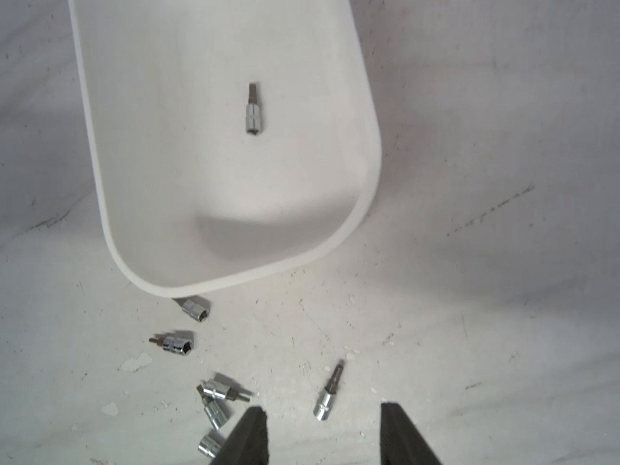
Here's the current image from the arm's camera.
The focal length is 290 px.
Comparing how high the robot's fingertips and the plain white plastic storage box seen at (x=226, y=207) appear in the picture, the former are lower.
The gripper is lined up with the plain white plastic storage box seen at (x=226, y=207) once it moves 2.9in left and 0.7in up.
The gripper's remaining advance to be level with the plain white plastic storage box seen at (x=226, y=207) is 5.9in.
